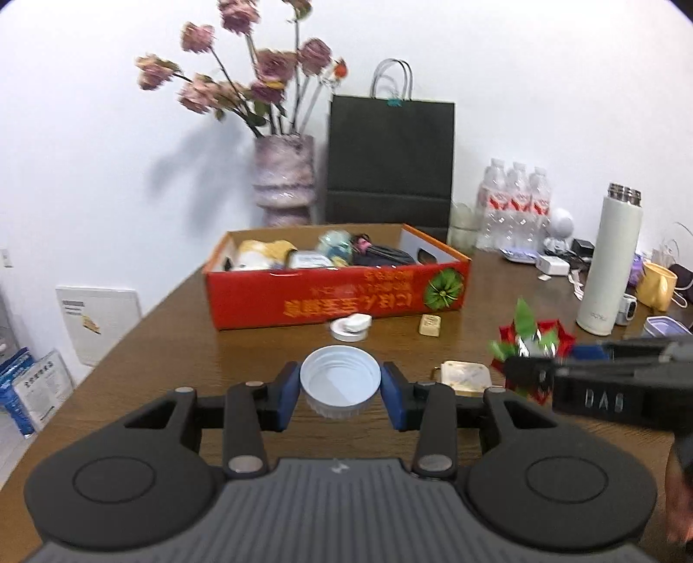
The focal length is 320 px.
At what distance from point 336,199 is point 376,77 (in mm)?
309

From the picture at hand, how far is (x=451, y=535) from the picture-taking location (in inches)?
1.52

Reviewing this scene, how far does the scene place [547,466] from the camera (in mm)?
50

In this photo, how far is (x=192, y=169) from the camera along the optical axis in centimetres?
70.5

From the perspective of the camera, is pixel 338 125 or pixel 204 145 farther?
pixel 204 145

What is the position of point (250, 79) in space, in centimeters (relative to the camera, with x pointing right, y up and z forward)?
(-21.5, 49.3, 61.9)

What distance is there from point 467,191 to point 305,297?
54.4 centimetres

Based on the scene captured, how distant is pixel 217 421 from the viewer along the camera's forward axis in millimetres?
92

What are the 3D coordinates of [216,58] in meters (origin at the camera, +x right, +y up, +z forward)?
(-0.304, 0.559, 0.591)

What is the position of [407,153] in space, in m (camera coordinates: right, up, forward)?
(0.128, 0.267, 0.588)

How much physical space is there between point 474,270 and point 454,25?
590 millimetres

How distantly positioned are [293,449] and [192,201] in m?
0.713

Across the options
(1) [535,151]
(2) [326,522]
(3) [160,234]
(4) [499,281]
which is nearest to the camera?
(2) [326,522]

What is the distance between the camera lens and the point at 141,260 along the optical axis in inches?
31.44

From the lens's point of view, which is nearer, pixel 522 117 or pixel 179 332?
pixel 179 332

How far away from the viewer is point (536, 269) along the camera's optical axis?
2.000 ft

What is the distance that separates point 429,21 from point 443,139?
0.335 metres

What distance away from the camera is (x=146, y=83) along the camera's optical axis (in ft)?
1.410

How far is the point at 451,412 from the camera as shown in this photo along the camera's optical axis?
8.3 cm

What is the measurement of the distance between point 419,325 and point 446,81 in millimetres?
589

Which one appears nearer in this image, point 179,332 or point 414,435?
point 414,435

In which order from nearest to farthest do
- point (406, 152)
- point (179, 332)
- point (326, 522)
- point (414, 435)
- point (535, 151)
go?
point (326, 522) < point (414, 435) < point (179, 332) < point (406, 152) < point (535, 151)

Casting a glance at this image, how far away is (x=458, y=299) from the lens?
415 millimetres
